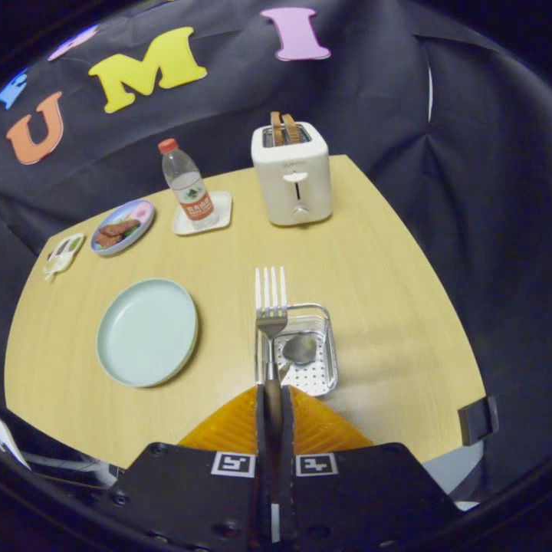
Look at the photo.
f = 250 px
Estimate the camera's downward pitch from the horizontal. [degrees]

53 degrees

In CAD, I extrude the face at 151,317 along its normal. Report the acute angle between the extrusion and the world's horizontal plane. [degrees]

89 degrees

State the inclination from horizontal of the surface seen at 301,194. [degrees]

86 degrees

